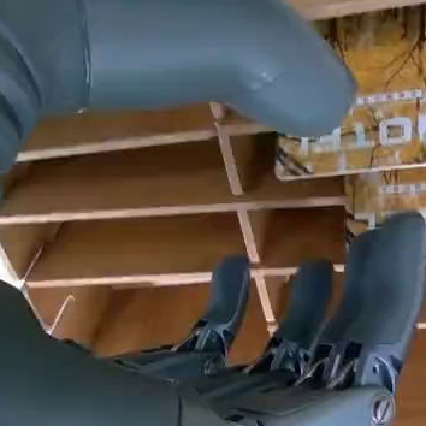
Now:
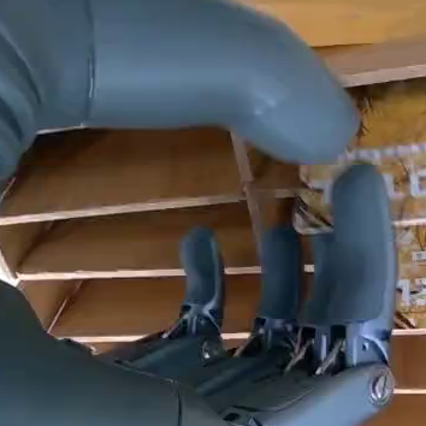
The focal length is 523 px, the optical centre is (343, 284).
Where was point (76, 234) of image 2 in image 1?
[50, 178]
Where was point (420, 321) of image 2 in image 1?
hidden
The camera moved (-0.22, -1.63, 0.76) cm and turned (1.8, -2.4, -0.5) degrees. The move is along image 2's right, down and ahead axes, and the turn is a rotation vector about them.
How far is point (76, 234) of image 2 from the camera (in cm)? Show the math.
In image 1: (50, 178)
Lens distortion: small
Without the rotation = (50, 178) rotated by (-1.8, 2.4, 0.5) degrees = (81, 195)
Shift in y = 195 - 234 = -39 px
Pixels from centre = 195 - 284 = -89 px
Depth = (focal length · move down - pixels from centre · move ahead) / shift = (523 · (-1.63) - (-89) · 0.76) / (-39) = (-852.49 - (-67.64)) / (-39) = -784.85 / (-39) = 20.1 cm
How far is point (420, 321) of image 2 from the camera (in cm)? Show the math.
In image 1: hidden, so can't triangulate
Estimated depth ≈ 15.0 cm
